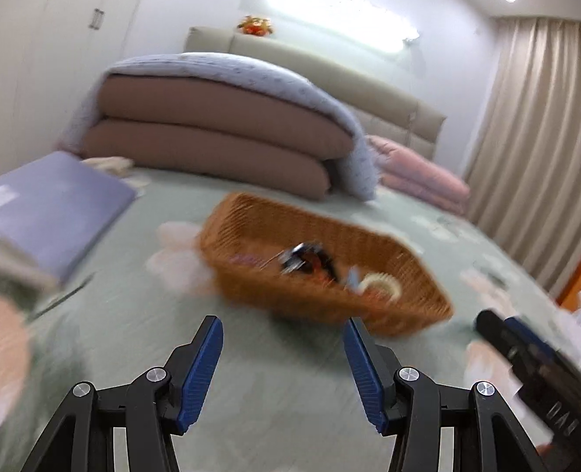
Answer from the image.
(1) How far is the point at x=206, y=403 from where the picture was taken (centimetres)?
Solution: 16.4 centimetres.
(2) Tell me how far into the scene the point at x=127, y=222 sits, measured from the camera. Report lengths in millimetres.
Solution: 335 millimetres.
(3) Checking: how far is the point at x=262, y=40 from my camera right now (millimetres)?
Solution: 1345 millimetres.
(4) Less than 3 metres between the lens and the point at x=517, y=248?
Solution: Yes.
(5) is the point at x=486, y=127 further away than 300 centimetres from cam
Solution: No.
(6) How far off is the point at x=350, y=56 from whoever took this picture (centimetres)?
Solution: 158.3 centimetres.
